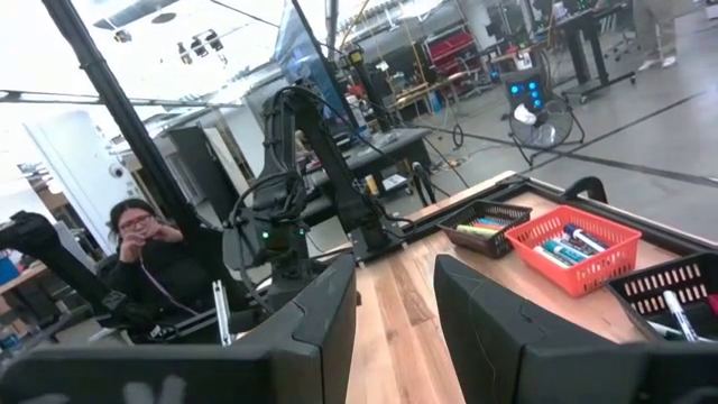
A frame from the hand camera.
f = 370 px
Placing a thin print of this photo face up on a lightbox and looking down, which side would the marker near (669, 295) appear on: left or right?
Right.
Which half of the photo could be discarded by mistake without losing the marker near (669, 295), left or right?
Left.
